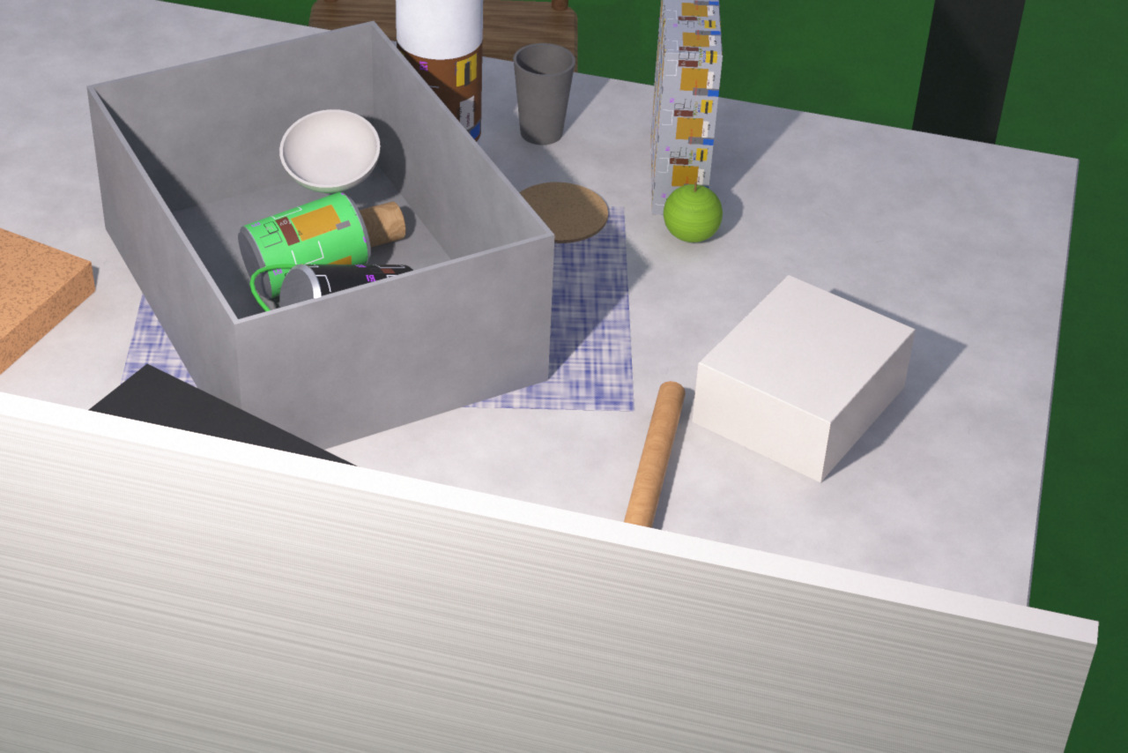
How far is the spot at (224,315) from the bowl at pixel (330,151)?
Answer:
~0.35 m
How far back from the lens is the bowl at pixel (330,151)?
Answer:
~2.02 m
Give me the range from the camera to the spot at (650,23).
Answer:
~4.26 m
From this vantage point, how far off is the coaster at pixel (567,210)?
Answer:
~2.12 m
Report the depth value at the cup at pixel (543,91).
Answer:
~2.17 m
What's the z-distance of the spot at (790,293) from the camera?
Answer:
~1.92 m
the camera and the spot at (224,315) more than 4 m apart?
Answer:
no
